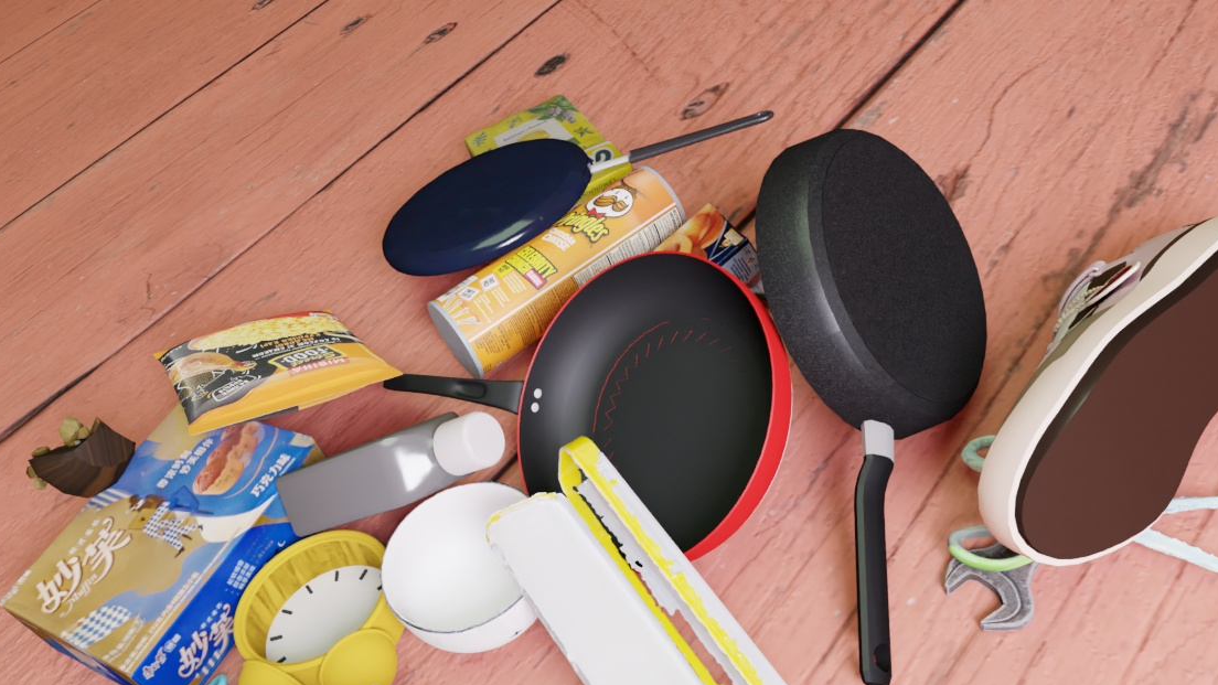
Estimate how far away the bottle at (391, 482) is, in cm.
69.0
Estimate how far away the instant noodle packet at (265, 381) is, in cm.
83.9
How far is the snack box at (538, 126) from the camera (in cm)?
98.6
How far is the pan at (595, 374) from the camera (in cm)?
71.0
